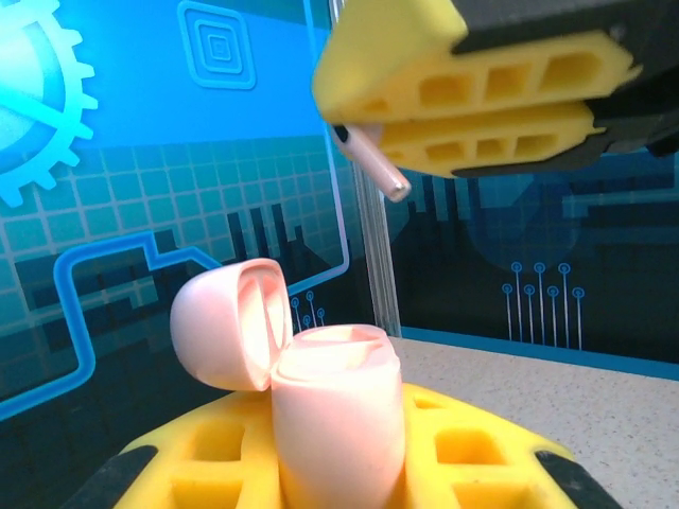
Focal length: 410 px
In three-dimensional space, how far apart are the surface at (x=613, y=256) and the surface at (x=416, y=327) (m)?
0.387
1m — is the surface at (x=104, y=91) closer than that to the camera?
Yep.
Say which is more distant from the camera: the surface at (x=465, y=228) or the surface at (x=416, y=327).
surface at (x=416, y=327)
